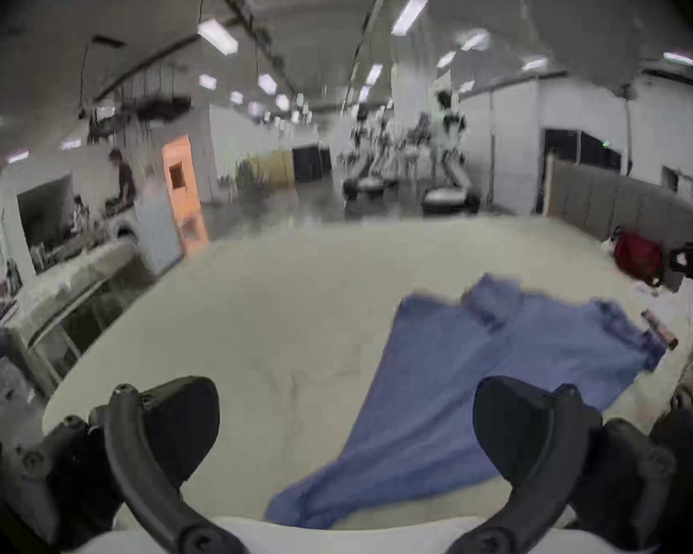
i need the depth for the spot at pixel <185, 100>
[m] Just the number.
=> 4.230
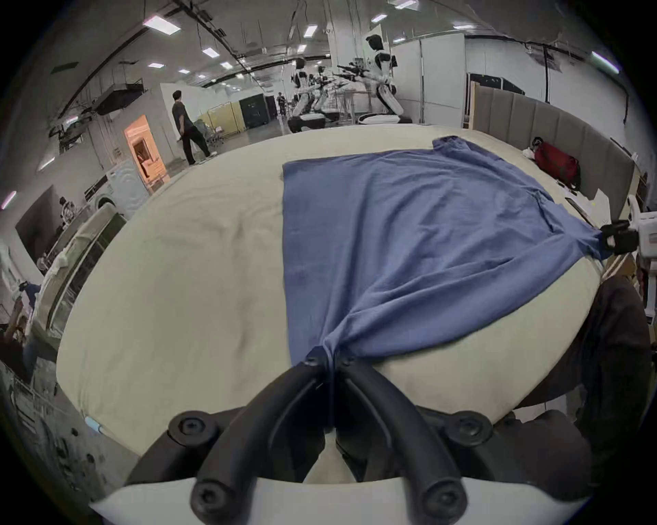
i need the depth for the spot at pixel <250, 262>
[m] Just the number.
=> 0.216
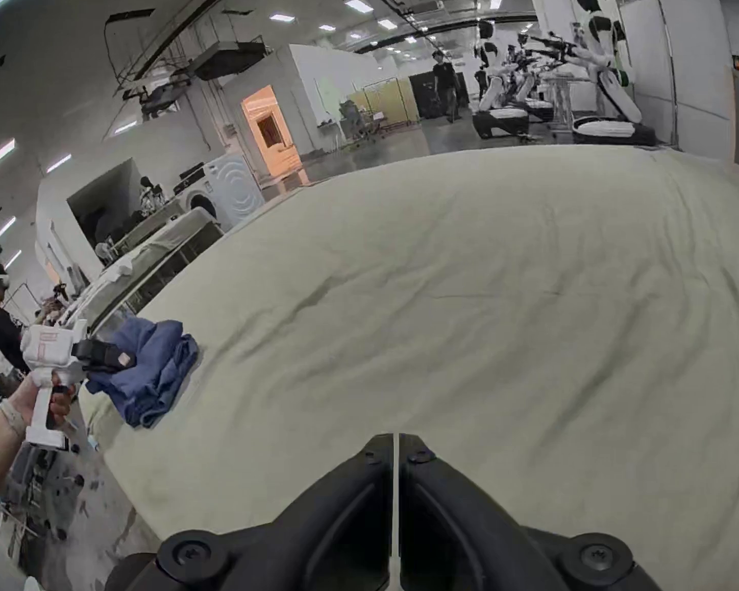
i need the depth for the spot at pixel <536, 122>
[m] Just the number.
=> 3.378
